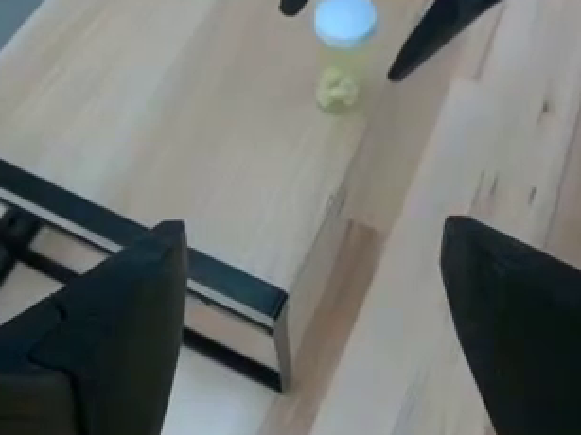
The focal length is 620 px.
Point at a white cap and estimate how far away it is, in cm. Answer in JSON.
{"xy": [347, 14], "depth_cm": 25.5}
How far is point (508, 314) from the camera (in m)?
0.08
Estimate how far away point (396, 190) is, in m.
0.44
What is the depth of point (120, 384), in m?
0.07
